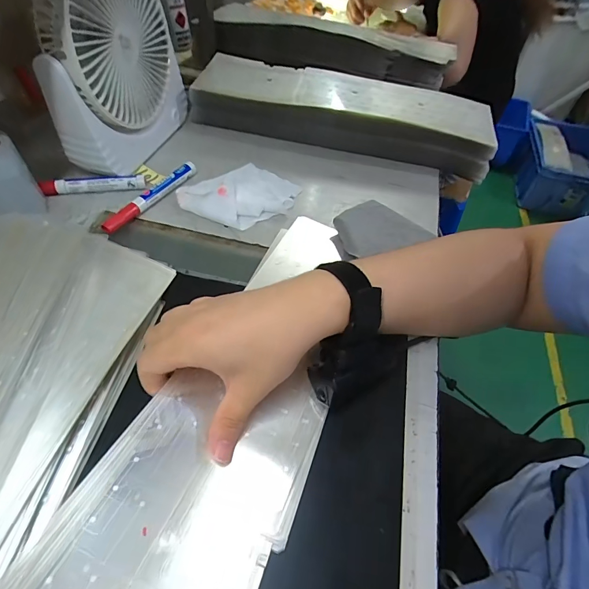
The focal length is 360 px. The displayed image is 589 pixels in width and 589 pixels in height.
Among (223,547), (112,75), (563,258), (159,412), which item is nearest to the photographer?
(223,547)

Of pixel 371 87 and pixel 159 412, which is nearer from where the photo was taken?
pixel 159 412

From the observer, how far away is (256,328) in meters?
0.237

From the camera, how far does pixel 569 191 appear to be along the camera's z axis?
7.494 feet

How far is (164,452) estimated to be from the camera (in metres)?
0.245

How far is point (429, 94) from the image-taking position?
0.523 meters

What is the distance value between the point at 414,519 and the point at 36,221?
1.256 ft

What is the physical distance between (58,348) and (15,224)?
0.424 feet

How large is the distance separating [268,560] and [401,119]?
49.2cm

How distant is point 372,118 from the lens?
0.476 meters

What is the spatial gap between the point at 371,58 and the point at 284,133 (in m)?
0.201

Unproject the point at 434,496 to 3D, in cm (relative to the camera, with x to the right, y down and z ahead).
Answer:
(9.9, 14.3, 25.2)

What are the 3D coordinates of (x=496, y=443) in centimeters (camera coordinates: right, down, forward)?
(28.7, 21.1, 50.4)

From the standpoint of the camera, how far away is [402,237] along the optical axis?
0.405 meters

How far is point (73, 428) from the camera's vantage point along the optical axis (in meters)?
0.251

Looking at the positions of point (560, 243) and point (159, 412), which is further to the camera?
point (560, 243)

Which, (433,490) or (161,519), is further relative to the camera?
(433,490)

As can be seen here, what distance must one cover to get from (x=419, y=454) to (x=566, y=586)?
139 mm

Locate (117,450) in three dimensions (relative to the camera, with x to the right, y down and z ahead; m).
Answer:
(-0.116, 0.102, 0.236)

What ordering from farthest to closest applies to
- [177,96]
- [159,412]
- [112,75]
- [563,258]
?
1. [177,96]
2. [112,75]
3. [563,258]
4. [159,412]

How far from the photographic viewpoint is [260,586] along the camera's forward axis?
0.213 meters

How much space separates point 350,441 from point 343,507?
4.4cm

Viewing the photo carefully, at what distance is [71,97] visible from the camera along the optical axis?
36.8cm
